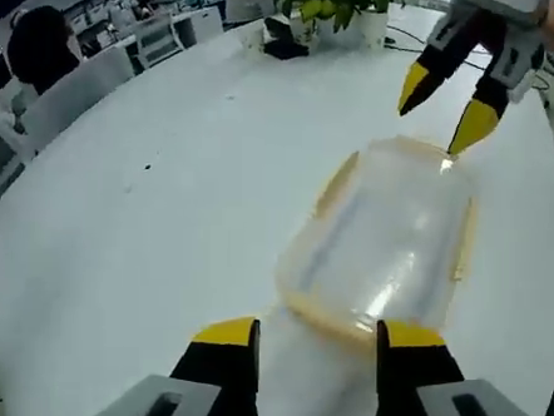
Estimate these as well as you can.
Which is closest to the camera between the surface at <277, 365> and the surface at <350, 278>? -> surface at <277, 365>
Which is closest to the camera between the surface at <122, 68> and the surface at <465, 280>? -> surface at <465, 280>
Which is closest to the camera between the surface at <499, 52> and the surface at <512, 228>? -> surface at <499, 52>
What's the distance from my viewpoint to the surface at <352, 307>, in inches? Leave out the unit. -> 8.1
